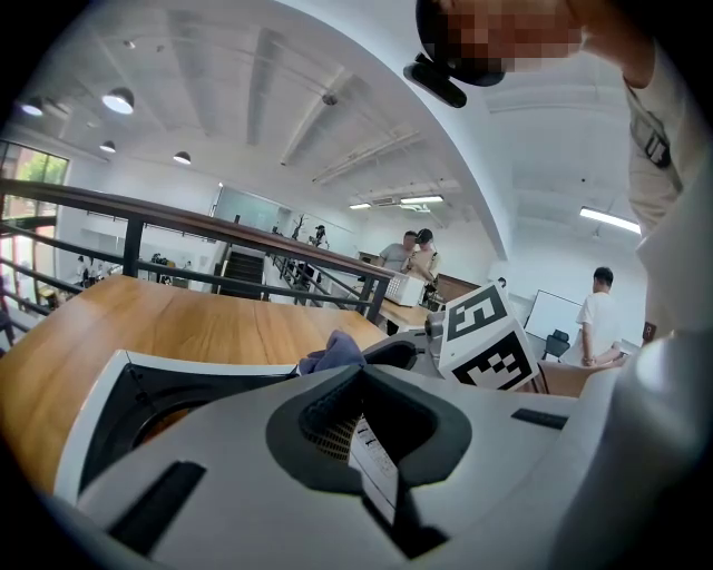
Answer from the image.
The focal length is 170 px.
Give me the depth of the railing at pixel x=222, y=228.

Around 501 mm.

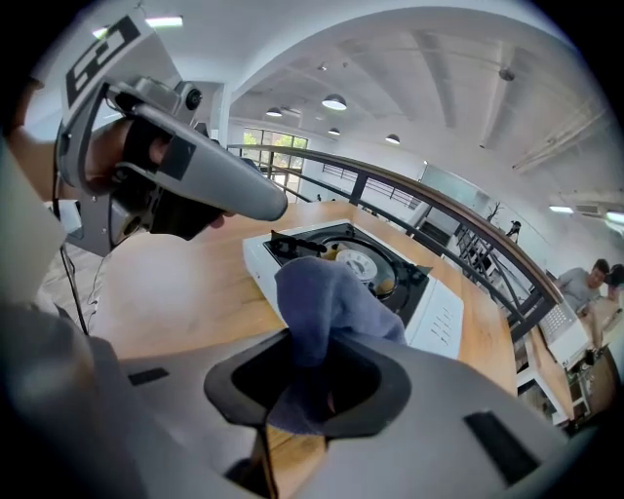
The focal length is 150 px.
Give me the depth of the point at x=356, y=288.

Around 102 mm.

